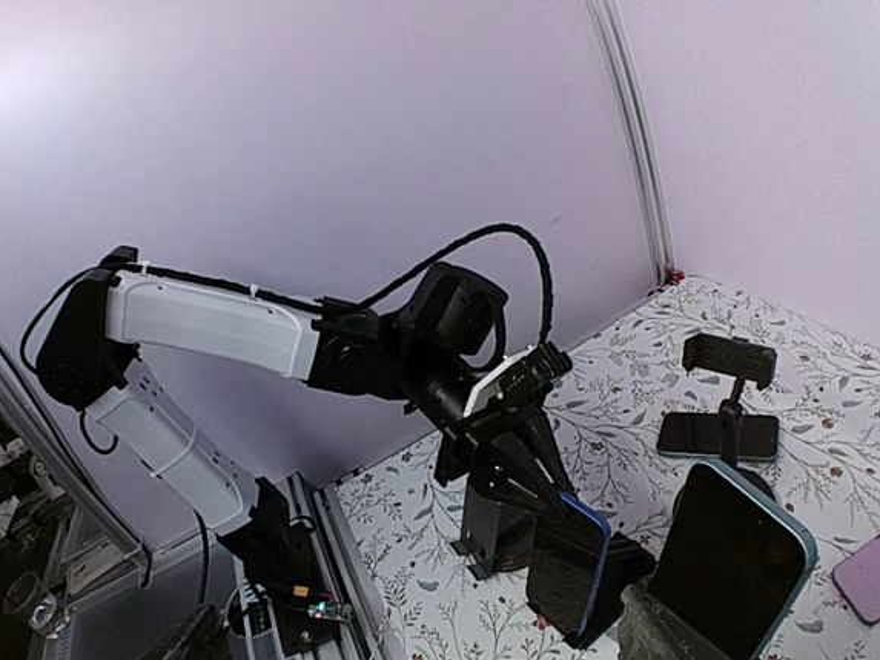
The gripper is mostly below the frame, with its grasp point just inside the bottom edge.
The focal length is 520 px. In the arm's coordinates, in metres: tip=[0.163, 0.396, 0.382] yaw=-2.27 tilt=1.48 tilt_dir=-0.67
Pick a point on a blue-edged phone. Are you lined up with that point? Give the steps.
Blue-edged phone: pixel (737, 564)
Going straight down, the gripper lands: below the image
Error right in the image ≈ 0.095 m
Error up in the image ≈ 0.053 m
Image right, in the arm's axes = (cos(yaw), sin(yaw)) = (cos(-2.27), sin(-2.27)) = (-0.644, -0.765)
Image up, in the arm's axes = (-sin(yaw), cos(yaw)) = (0.765, -0.644)
Move = error right × image right + error up × image up = 0.095 × (-0.644, -0.765) + 0.053 × (0.765, -0.644) = (-0.021, -0.107) m
New position = tip + move = (0.163, 0.396) + (-0.021, -0.107) = (0.142, 0.289) m
Distance to move = √((-0.021)² + (-0.107)²) = 0.109 m
Lined up (within 0.02 m)? 0.109 ≥ 0.02, so no
